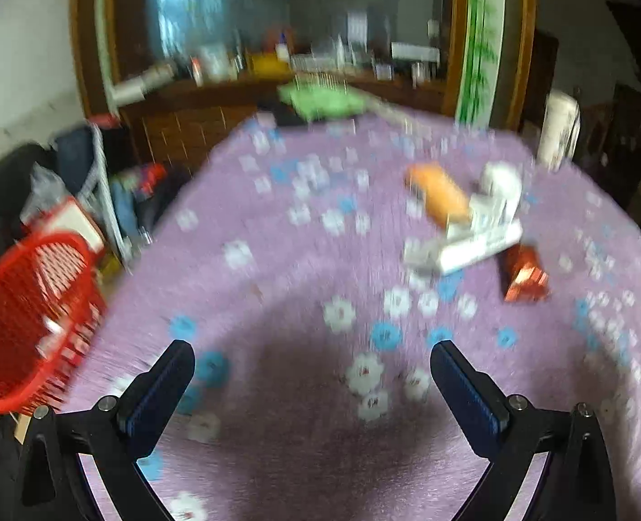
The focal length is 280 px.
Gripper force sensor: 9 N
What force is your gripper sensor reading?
My gripper force sensor is reading 9 N.
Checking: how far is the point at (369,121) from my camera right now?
53.1 cm
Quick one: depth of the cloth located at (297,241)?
24.7 cm
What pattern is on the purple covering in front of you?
White and blue flowers
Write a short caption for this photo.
A robot gripper reaches over a purple floral surface with a few small items on it.
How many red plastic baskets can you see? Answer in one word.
One
